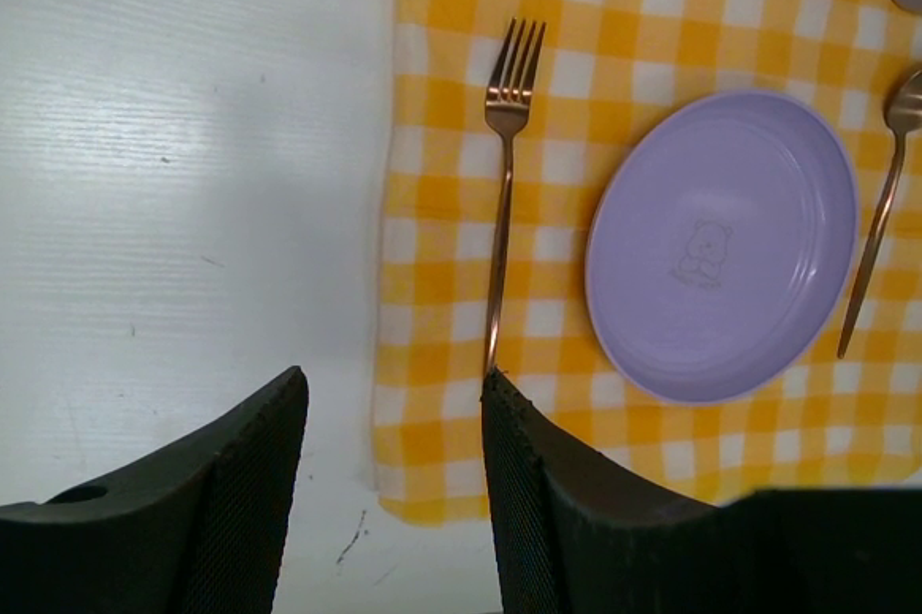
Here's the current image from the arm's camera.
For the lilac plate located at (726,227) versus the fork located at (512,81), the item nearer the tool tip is the fork.
